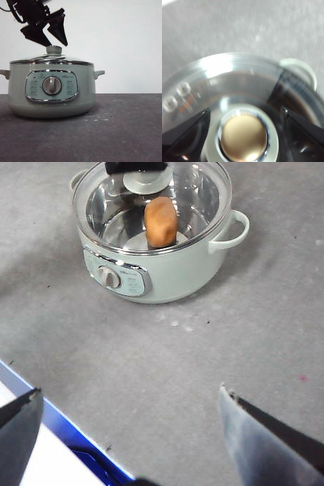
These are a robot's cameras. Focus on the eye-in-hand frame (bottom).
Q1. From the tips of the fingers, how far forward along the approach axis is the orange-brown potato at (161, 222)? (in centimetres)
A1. 41.7 cm.

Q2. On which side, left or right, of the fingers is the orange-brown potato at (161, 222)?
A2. Right.

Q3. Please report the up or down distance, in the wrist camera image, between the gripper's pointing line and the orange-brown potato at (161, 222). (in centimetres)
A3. Up by 5.0 cm.

